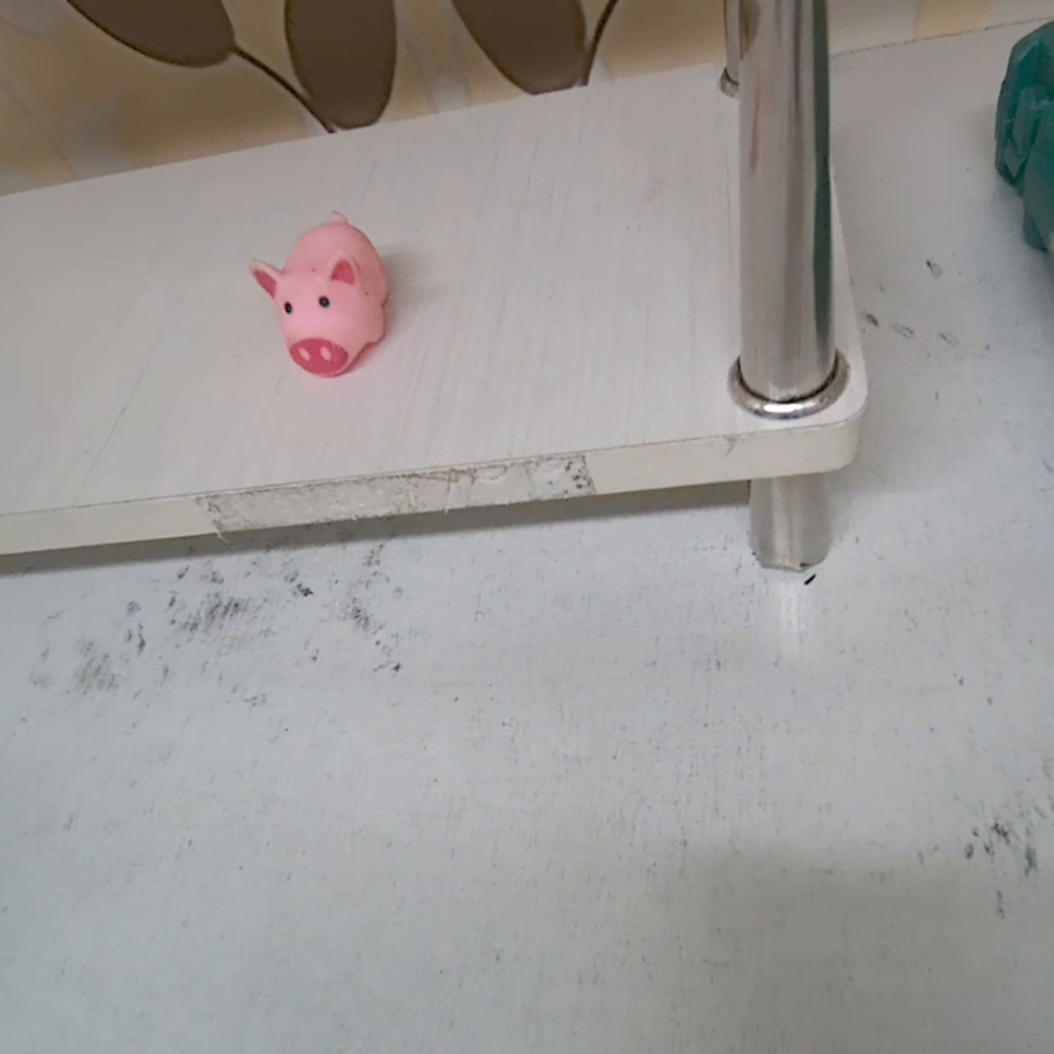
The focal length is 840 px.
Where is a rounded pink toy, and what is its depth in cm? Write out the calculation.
Location: (332, 284)
Edge pixels: (282, 326), (383, 266)
Size in pixels = √((383 - 282)² + (326 - 266)²) = 117 px
Real size ≈ 3.7 cm
Distance from the camera = focal length × real size / size in pixels = 840 × 3.7 / 117 = 26.6 cm
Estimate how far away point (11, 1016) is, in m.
0.248
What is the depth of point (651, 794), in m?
0.247
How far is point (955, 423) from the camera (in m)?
0.301
